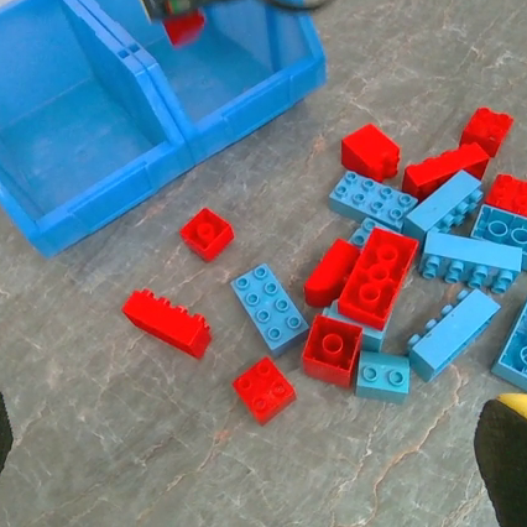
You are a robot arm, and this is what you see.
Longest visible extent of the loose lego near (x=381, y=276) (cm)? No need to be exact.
7 centimeters
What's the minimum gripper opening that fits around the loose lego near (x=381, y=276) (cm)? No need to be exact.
3 centimeters
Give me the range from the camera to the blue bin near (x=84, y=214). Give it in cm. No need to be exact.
40 centimeters
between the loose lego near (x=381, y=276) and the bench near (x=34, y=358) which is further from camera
the bench
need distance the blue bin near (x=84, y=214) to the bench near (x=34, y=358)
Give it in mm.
123 millimeters
